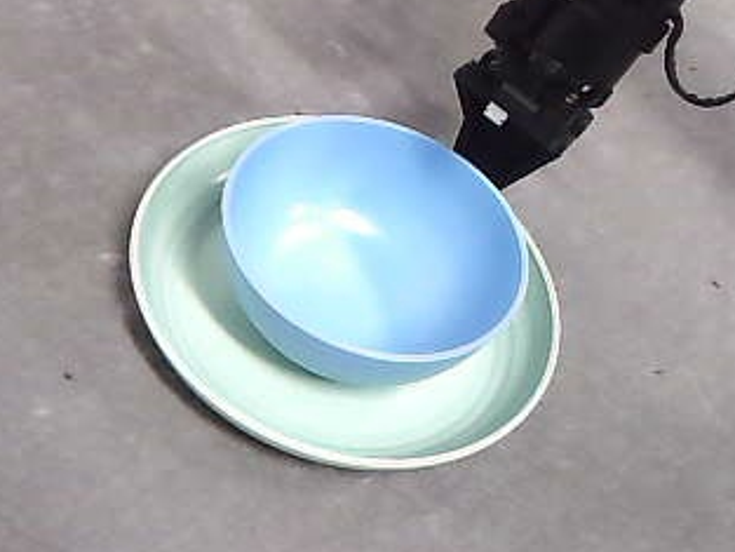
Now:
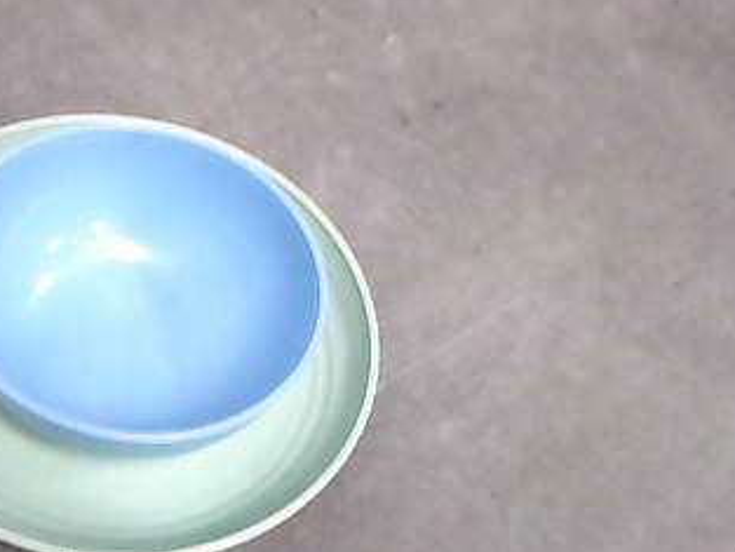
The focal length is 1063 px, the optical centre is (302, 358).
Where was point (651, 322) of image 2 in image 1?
[634, 411]
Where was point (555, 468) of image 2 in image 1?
out of view
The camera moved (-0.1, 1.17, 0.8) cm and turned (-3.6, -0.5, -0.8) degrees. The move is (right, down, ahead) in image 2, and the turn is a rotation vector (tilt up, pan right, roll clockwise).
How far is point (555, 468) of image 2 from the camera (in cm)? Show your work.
Same point in image 1: out of view, so can't triangulate
Depth ≈ 44.4 cm
